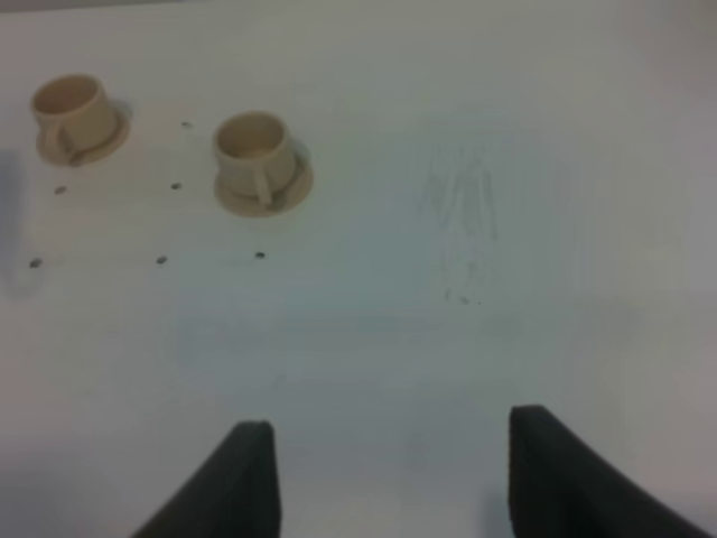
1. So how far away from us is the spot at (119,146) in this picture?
About 49.8 cm.
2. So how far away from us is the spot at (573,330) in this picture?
About 37.9 cm.
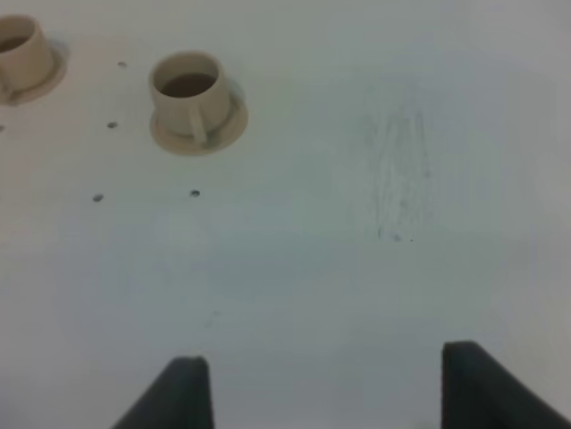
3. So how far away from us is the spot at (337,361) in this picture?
About 35.0 cm.
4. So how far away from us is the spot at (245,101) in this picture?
About 47.6 cm.
